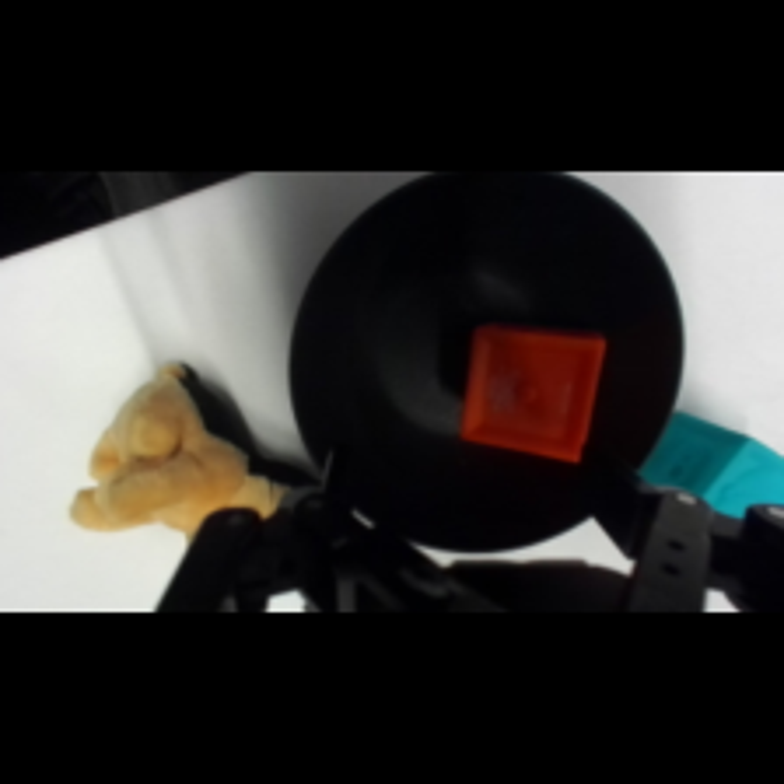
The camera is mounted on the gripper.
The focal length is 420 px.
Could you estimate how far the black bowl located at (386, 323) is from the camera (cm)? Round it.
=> 24
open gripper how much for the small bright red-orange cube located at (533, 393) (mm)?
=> 55
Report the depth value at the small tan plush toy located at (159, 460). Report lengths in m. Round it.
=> 0.19
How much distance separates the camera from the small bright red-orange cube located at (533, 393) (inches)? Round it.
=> 8
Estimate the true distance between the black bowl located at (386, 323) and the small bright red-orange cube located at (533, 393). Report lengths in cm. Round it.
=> 9
